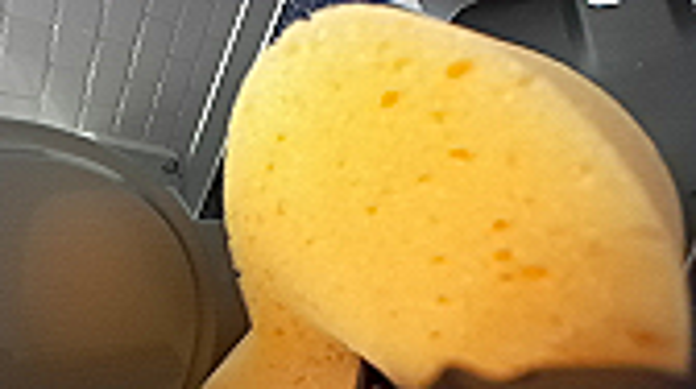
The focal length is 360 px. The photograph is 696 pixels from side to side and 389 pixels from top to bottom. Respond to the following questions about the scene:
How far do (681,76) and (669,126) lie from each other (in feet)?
0.15

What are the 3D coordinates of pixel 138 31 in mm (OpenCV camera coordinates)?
(-526, -441, 950)

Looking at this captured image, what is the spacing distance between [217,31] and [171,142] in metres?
0.39

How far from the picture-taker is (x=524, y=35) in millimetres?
413

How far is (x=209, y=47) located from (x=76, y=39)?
1.145ft

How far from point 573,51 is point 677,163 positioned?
0.486 ft

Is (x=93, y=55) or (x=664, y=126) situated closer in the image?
(x=664, y=126)

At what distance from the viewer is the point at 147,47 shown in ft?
3.24

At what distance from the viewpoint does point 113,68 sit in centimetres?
95.9

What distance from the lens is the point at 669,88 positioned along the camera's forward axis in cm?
33.7

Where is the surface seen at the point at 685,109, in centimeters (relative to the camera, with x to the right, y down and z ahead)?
(32.0, -8.1, 33.0)

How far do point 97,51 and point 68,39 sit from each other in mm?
65

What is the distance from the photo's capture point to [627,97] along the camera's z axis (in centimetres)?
35.5

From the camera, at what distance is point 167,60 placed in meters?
1.04

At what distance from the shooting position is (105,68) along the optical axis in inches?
37.19

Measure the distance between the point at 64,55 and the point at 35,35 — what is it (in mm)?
67

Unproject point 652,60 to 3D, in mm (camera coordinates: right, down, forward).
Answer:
(302, -132, 344)

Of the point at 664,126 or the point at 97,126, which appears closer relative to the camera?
the point at 664,126

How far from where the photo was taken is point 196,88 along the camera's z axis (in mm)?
1162

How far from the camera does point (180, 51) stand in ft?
3.47
